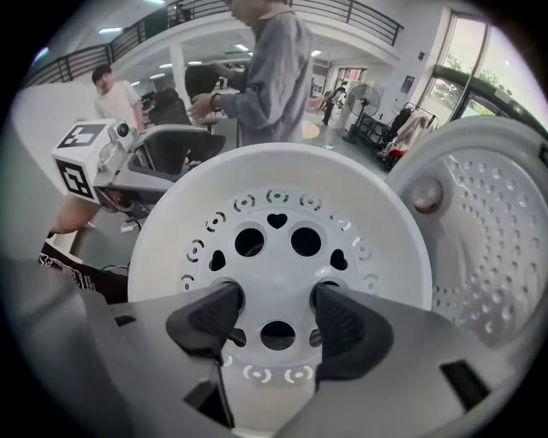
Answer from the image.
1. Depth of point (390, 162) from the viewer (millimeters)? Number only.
2457
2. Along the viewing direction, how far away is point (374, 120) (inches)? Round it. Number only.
108
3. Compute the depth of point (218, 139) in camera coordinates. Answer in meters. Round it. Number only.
1.47
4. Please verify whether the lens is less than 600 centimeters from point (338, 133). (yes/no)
yes
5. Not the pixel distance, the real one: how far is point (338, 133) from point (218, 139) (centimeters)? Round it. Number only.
381
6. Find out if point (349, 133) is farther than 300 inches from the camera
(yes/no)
no
